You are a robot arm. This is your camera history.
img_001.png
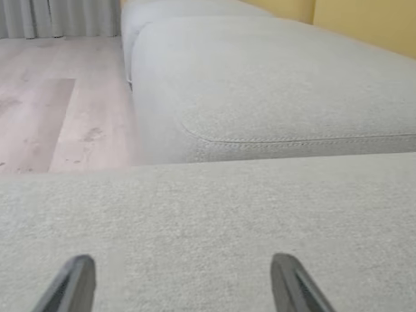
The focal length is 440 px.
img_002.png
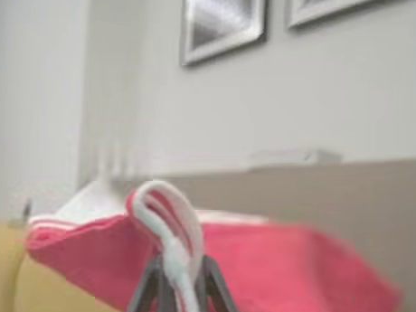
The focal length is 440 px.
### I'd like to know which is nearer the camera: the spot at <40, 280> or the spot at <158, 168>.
The spot at <40, 280> is nearer.

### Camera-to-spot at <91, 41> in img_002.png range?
Depth: 1.82 m.

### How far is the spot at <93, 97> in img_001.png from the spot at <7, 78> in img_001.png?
Straight line: 0.60 m.

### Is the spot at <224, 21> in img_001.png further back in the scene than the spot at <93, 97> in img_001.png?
No.

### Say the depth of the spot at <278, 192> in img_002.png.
That's 1.06 m.

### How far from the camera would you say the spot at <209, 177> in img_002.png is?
The spot at <209, 177> in img_002.png sits about 1.23 m away.

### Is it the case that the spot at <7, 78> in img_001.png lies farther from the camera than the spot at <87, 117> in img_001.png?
Yes.

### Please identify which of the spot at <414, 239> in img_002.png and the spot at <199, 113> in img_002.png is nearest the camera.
The spot at <414, 239> in img_002.png sits closer.

